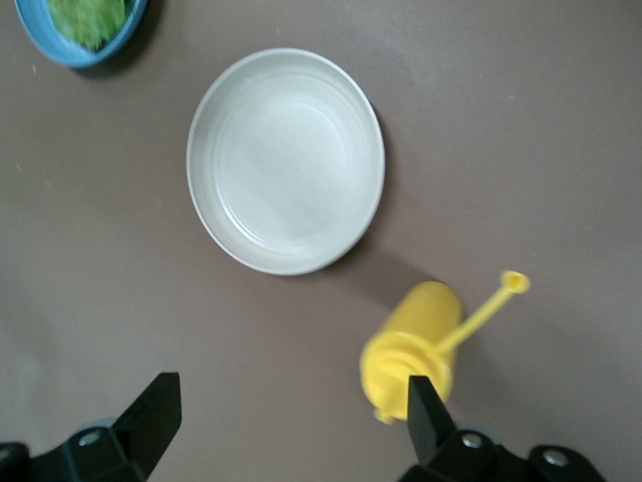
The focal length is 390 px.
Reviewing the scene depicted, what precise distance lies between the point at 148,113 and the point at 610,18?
42.0cm

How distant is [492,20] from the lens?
0.955 ft

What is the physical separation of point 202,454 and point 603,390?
0.42m

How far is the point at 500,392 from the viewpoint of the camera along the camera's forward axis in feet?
1.06

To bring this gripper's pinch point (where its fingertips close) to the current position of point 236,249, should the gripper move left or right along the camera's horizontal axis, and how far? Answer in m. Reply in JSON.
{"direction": "left", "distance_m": 0.075}

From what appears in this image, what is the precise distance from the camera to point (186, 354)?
449 mm

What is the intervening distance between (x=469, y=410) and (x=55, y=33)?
1.966ft

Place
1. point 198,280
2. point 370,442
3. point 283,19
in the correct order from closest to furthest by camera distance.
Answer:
point 283,19 < point 370,442 < point 198,280

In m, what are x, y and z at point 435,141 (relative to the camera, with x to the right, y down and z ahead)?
(0.092, -0.083, 0.318)

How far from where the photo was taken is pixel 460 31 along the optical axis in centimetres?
30.0

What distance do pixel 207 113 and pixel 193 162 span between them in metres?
0.05

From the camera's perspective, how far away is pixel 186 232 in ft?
1.40

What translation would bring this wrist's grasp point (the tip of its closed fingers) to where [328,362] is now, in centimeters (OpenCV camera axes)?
(1.6, 5.7, 21.7)

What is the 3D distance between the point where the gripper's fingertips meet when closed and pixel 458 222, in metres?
0.21

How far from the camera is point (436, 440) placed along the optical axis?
0.11 m

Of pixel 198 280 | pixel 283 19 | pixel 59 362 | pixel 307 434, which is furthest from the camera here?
pixel 59 362

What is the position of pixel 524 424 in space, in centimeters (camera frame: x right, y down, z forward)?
(16.6, 15.0, 31.8)

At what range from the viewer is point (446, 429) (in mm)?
113

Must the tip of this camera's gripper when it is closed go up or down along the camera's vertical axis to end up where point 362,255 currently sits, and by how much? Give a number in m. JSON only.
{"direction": "up", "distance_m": 0.048}

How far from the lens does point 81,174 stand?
0.47 meters

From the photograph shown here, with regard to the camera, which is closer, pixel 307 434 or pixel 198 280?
pixel 307 434

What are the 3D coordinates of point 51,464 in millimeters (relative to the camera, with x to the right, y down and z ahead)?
(-71, 58, 101)

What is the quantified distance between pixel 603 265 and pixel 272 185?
11.01 inches

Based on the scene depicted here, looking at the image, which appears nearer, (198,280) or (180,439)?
(198,280)

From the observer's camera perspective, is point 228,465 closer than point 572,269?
No

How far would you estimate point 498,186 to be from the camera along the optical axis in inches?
12.00

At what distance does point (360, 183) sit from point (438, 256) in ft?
0.30
